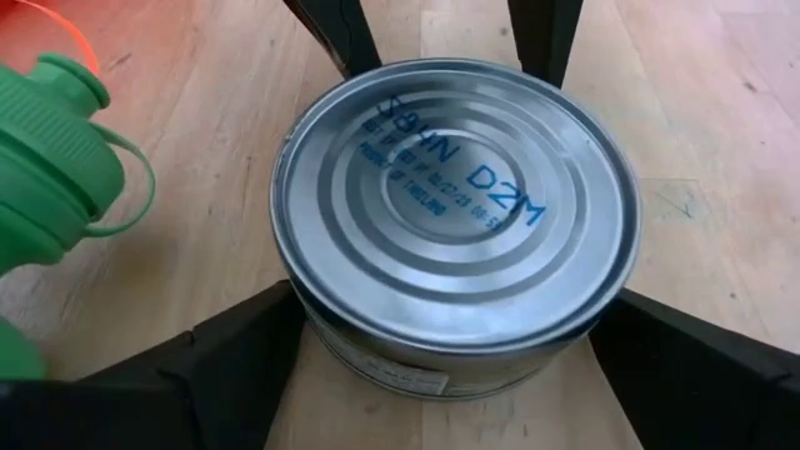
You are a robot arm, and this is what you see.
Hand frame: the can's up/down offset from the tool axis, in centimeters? 3.0 centimeters up
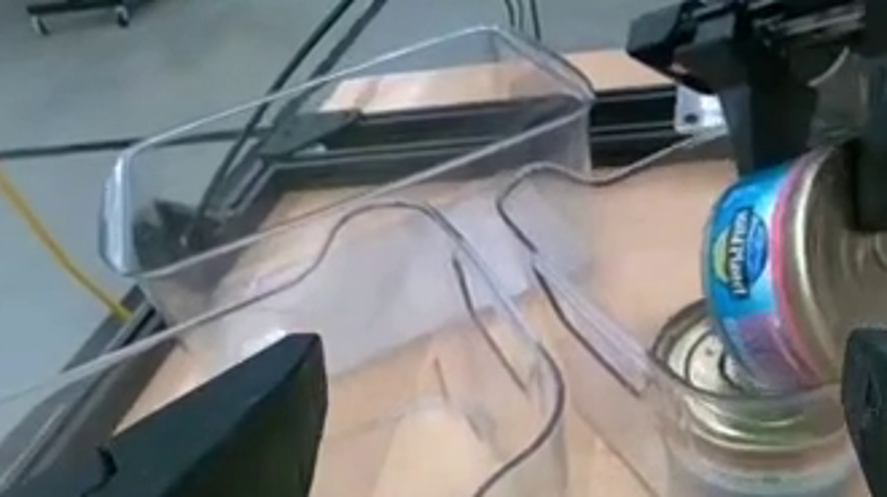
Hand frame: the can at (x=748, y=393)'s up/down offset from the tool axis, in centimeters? 10.7 centimeters down
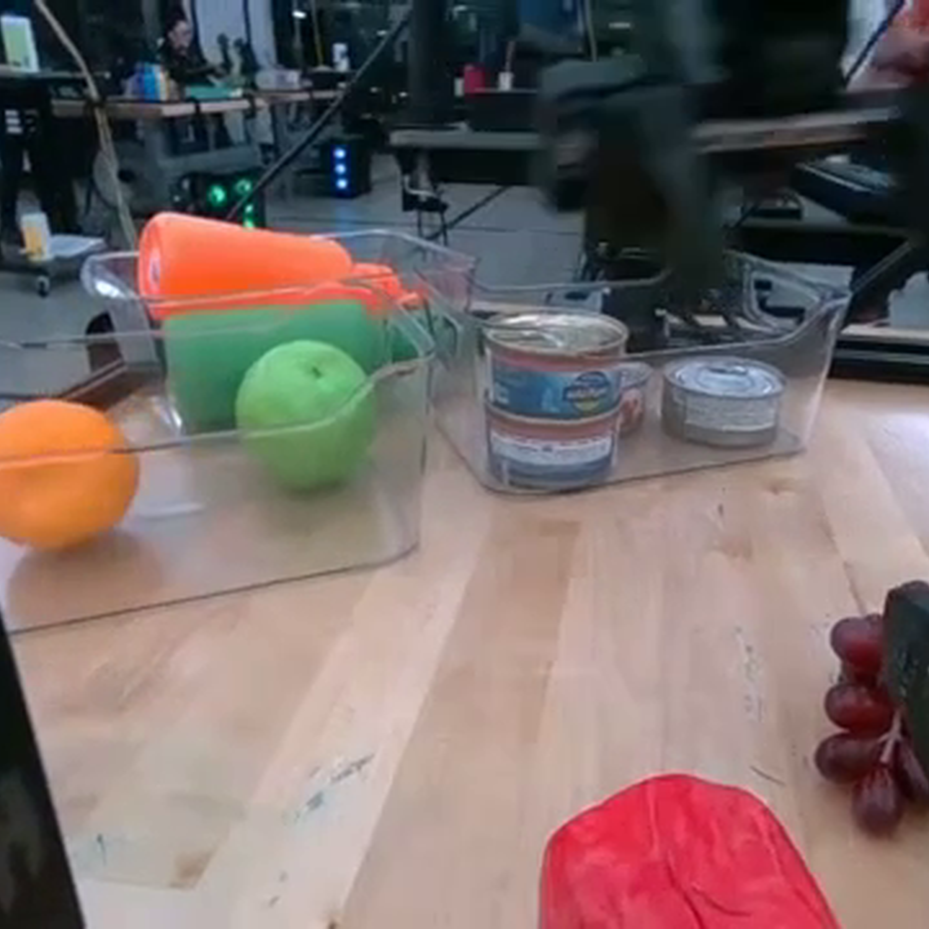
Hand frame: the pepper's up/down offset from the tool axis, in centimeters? 9.6 centimeters down
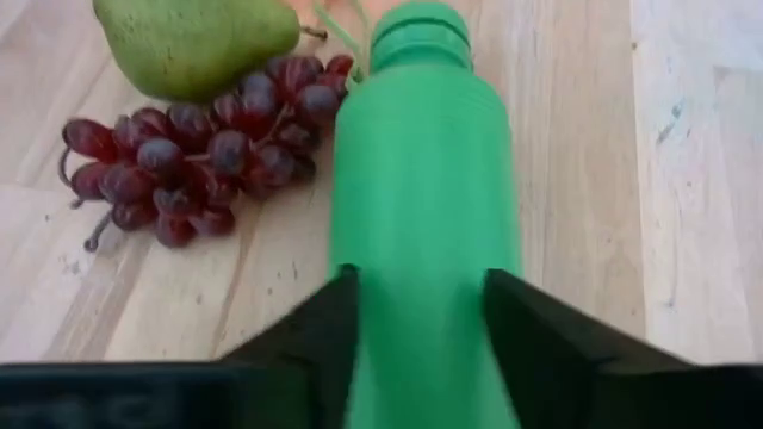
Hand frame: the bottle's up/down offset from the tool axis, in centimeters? 1.7 centimeters up
